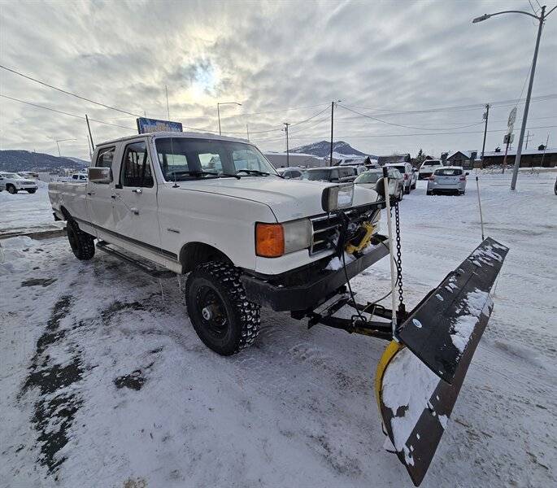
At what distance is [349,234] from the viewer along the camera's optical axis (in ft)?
9.04

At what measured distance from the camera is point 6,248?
6273mm

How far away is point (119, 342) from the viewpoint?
3035mm

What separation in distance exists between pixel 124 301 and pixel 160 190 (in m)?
1.84

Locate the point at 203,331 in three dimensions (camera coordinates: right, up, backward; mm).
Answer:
(-739, -864, -2861)

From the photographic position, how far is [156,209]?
316cm

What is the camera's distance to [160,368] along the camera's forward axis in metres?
2.63

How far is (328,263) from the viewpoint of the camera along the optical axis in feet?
8.32

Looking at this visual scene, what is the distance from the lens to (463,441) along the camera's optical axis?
1.88 m

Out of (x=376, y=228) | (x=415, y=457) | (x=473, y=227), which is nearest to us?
(x=415, y=457)

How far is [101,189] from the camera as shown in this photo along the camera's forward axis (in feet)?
14.3

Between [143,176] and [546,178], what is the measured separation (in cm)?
2962

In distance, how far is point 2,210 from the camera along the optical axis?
1326 centimetres

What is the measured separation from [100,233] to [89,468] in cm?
378

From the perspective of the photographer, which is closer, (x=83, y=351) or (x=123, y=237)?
(x=83, y=351)

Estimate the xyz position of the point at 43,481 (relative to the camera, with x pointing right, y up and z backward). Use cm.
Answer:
(-138, -139, -170)

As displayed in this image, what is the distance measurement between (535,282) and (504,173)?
110 ft

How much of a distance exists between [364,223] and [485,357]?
1619mm

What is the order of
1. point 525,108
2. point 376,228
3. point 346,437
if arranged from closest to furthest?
point 346,437 → point 376,228 → point 525,108

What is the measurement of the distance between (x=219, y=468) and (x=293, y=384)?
2.75 ft

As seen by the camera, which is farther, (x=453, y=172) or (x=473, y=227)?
(x=453, y=172)

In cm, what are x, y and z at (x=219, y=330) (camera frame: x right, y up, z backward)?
(-57, -83, -279)
